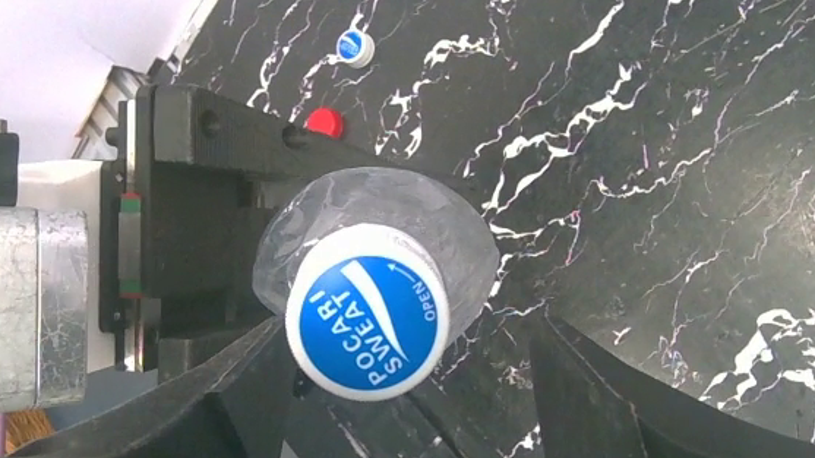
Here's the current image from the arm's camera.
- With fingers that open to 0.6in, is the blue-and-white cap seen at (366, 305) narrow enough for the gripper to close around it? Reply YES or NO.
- NO.
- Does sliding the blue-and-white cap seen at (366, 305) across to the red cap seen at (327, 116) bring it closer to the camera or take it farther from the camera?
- Farther.
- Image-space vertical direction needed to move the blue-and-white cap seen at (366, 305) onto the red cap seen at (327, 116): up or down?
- Up.
